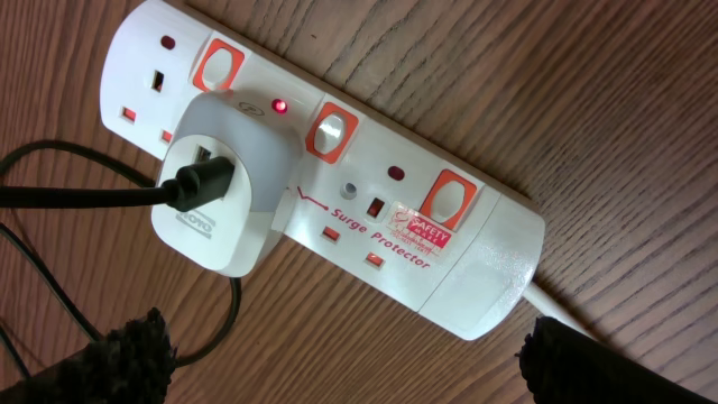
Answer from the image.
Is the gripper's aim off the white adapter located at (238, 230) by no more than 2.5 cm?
no

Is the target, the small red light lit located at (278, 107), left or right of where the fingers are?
left

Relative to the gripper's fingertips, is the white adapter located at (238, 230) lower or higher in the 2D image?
higher

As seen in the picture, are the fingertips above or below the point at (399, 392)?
above

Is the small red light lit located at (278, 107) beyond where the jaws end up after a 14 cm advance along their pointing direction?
no

